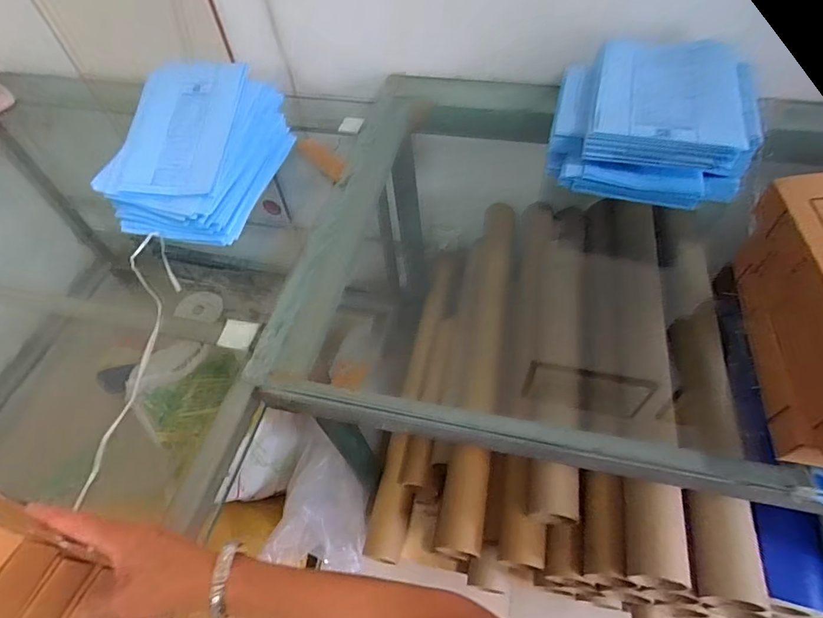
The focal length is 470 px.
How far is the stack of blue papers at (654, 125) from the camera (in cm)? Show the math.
Opposite edges: (549, 134), (763, 134)
True span: about 37.1 cm
Span in pixels = 763 - 549 = 214 px
Distance from the camera = focal length * true span / span in pixels = 470 * 37.1 / 214 = 81.5 cm
